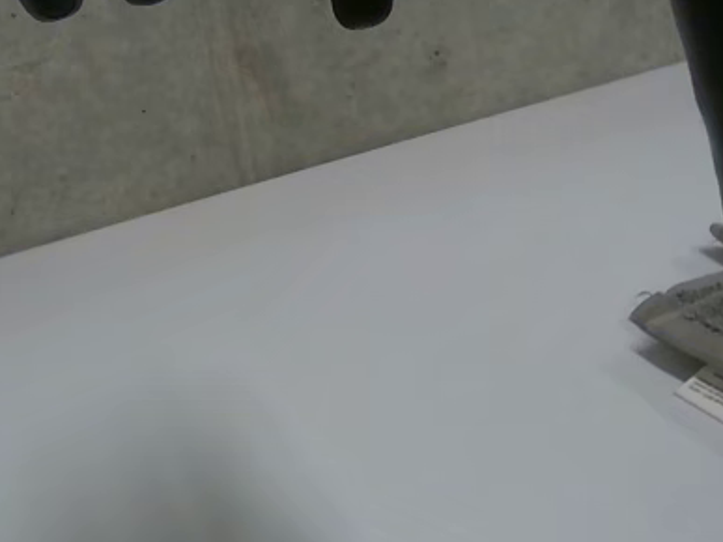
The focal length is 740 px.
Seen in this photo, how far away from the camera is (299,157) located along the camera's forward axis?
690mm

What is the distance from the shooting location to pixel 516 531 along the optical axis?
24.1 centimetres

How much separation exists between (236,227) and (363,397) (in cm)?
27.8

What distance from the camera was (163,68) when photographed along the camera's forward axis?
610mm

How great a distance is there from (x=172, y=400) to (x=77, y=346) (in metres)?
0.102

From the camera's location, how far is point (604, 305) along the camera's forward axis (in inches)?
14.31

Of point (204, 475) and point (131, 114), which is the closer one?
point (204, 475)

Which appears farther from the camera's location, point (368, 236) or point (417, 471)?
point (368, 236)

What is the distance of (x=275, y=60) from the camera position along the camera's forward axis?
25.63 inches

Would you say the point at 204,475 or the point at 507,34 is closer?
the point at 204,475

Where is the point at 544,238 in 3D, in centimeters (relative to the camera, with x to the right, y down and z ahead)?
(11.4, -2.1, 45.4)

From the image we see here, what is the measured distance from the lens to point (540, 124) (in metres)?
0.701

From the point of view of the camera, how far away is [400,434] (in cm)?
29.9

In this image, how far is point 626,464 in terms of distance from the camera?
0.855ft

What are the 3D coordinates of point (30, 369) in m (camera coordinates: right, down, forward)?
(-0.180, 0.053, 0.405)

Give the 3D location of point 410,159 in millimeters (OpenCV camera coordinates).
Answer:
(45, -102, 666)

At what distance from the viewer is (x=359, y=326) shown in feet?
1.272

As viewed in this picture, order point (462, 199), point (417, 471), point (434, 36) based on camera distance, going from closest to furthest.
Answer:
point (417, 471) → point (462, 199) → point (434, 36)

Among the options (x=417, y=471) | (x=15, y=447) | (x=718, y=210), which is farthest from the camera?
(x=718, y=210)

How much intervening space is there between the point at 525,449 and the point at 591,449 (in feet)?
0.077

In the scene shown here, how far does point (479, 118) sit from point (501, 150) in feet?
0.445

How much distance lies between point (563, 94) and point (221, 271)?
0.491m

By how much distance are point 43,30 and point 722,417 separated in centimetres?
53.7
